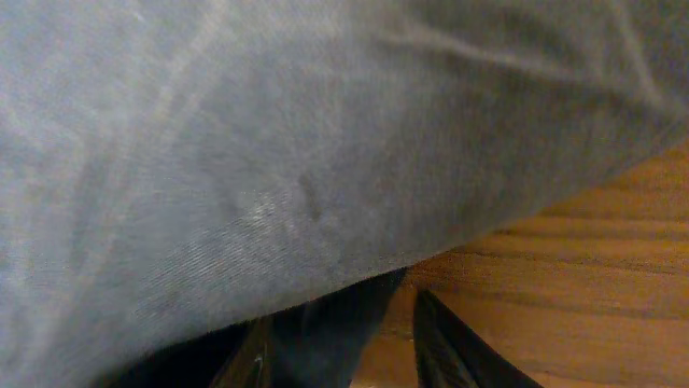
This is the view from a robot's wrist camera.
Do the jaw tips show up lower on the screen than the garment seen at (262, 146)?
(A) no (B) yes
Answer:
B
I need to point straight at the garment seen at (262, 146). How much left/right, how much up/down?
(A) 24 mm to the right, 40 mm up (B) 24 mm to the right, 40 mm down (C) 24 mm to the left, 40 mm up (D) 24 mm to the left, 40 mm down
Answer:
C
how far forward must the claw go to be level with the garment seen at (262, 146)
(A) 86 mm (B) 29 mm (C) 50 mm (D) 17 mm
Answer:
B
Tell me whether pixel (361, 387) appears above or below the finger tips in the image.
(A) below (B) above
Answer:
A
